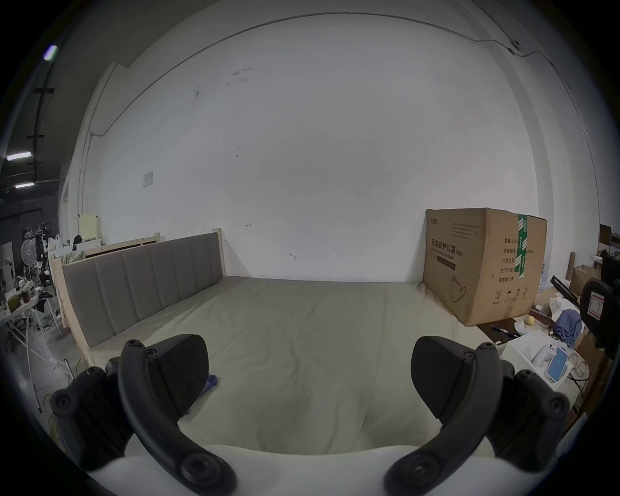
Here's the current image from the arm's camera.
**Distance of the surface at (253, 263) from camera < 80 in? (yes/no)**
Yes.

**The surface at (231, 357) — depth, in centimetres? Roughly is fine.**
The depth is 50 cm.

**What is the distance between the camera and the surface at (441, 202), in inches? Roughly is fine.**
Somewhere near 40 in.

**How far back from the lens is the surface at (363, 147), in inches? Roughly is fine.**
It's roughly 42 in from the lens.

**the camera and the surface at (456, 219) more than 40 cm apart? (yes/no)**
Yes.

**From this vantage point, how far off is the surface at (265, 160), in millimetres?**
The surface at (265, 160) sits about 1199 mm away.

